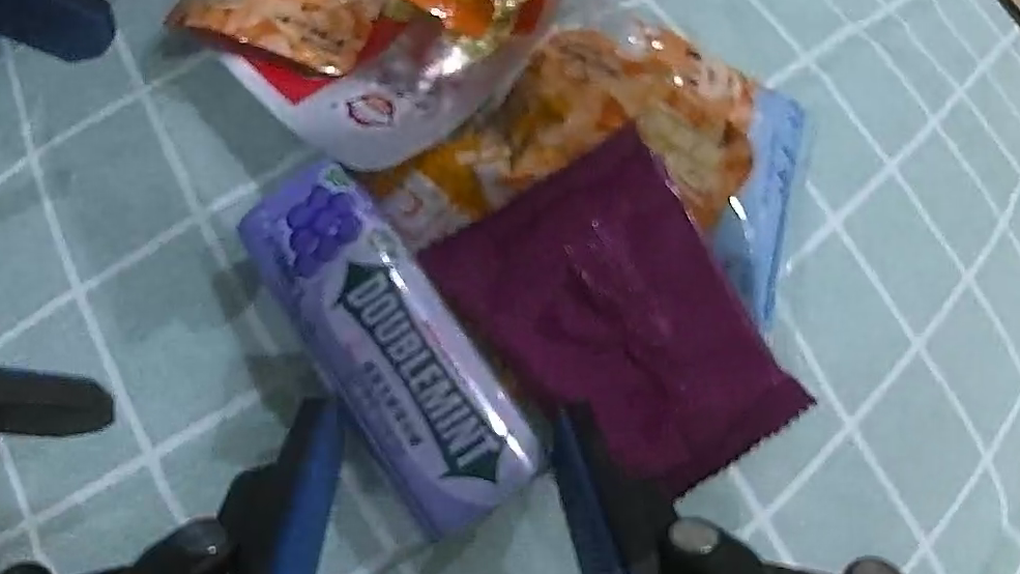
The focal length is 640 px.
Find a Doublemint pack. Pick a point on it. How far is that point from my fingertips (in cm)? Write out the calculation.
Where the fingertips would meet: at (450, 426), depth ≈ 12.9 cm
Doublemint pack: at (412, 369), depth ≈ 11.1 cm
Ahead = object depth - fingertip depth = 11.1 - 12.9 = -1.8 cm
Right of the fingertips ≈ -0.7 cm
Down from the fingertips ≈ -1.6 cm
Total distance = √(ahead² + right² + down²) = √((-1.8)² + (-0.7)² + (-1.6)²) = 2.5 cm
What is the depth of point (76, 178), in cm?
14.0
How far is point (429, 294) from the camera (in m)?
0.115
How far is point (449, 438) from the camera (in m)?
0.108
